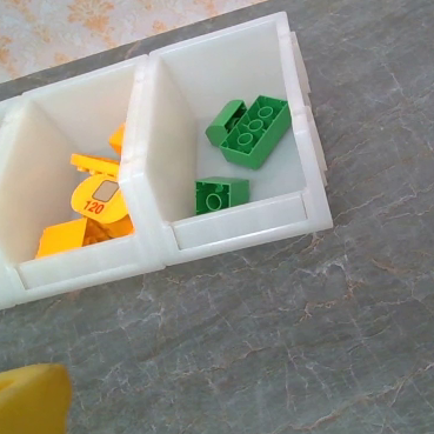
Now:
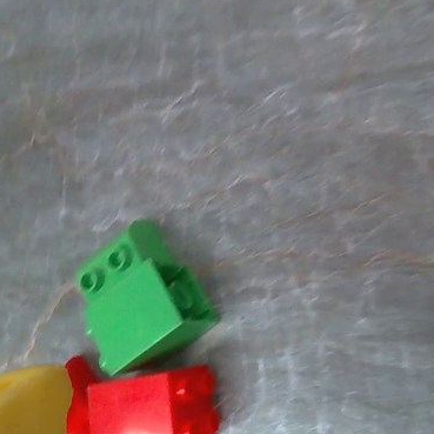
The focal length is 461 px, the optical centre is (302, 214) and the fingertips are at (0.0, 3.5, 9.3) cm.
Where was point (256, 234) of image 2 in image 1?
out of view
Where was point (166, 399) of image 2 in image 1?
out of view
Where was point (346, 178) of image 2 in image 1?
[168, 416]
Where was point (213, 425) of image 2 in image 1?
out of view
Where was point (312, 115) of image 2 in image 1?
[139, 379]
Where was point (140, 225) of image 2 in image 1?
out of view
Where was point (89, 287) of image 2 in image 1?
out of view
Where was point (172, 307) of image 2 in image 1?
out of view
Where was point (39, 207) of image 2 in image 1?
out of view
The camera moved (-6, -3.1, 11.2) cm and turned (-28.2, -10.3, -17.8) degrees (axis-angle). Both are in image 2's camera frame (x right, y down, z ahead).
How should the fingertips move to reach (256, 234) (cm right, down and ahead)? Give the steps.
Same point in image 1: out of view, so can't triangulate
Depth by eye ≈ 21.2 cm
Right of the camera = (x - centre x) · depth / focal length = (256 - 302) · 21.2 / 461 = -2.1 cm
Down from the camera = (y - centre y) · depth / focal length = (234 - 214) · 21.2 / 461 = 0.9 cm
Offset = (right, down, depth) - fingertips = (-2.1, 0.9, 21.2) - (0.0, 3.5, 9.3) = (-2.1, -2.6, 11.9) cm
Would closing now pinch that exact spot? no
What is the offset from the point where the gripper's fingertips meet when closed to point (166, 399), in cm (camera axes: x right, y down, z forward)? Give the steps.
Same point in image 1: out of view, so can't triangulate
Depth by eye ≈ 17.5 cm
Right of the camera = (x - centre x) · depth / focal length = (166 - 302) · 17.5 / 461 = -5.2 cm
Down from the camera = (y - centre y) · depth / focal length = (399 - 214) · 17.5 / 461 = 7.0 cm
Offset = (right, down, depth) - fingertips = (-5.2, 7.0, 17.5) - (0.0, 3.5, 9.3) = (-5.2, 3.5, 8.2) cm
Would closing now pinch that exact spot? no
